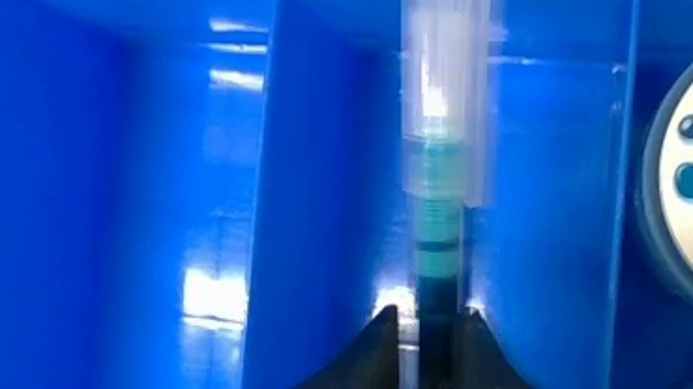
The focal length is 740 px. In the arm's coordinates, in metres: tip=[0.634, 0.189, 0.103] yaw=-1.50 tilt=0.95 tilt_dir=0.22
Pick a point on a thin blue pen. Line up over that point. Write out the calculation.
Thin blue pen: at (444, 236)
Going straight down, the gripper lands at: (429, 324)
Gap right in the picture ≈ 0.007 m
Gap up in the picture ≈ 0.018 m
Picture right, in the arm's axes = (cos(yaw), sin(yaw)) = (cos(-1.50), sin(-1.50)) = (0.071, -0.997)
Picture up, in the arm's axes = (-sin(yaw), cos(yaw)) = (0.997, 0.071)
Move = gap right · picture right + gap up · picture up = 0.007 · (0.071, -0.997) + 0.018 · (0.997, 0.071) = (0.018, -0.006) m
Target = tip + move = (0.634, 0.189) + (0.018, -0.006) = (0.652, 0.183) m
Length of the move = √(0.018² + (-0.006)²) = 0.019 m
Lined up before moving (within 0.02 m)? 0.019 < 0.02, so yes
